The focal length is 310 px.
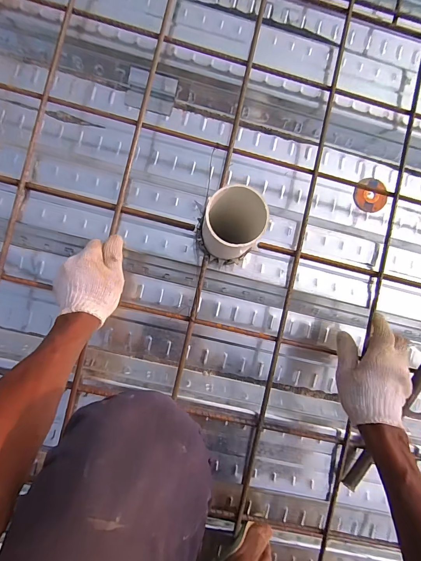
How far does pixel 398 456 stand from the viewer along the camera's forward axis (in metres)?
0.383

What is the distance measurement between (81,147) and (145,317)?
0.318 m

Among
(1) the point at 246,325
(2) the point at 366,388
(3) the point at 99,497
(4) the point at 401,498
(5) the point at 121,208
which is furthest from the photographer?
(1) the point at 246,325

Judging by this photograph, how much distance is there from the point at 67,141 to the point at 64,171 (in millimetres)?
79

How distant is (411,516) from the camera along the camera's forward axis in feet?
1.124

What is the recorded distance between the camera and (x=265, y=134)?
0.584 metres

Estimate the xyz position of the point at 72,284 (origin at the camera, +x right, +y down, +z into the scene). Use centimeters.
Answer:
(-19.3, 0.6, 43.8)

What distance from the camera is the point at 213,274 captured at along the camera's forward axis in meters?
0.535

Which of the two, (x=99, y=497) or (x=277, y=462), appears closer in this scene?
(x=99, y=497)

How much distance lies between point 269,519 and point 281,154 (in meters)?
0.650

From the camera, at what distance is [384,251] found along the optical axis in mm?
528

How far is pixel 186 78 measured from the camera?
0.549 meters

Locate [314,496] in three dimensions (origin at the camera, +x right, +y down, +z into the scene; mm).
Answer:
(172, 359, 518)

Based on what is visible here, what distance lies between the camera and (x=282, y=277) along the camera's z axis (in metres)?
0.520

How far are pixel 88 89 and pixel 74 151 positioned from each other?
0.122m

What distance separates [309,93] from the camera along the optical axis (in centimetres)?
55.0

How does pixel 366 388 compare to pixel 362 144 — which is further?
pixel 362 144

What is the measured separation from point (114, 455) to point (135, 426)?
0.076 feet

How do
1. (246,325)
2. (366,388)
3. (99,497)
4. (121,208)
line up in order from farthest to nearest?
(246,325), (121,208), (366,388), (99,497)

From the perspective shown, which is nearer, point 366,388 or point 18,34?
point 366,388

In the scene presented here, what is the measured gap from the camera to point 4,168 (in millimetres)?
498

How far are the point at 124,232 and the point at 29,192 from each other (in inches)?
6.15

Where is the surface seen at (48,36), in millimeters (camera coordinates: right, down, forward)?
(-276, -417, 534)
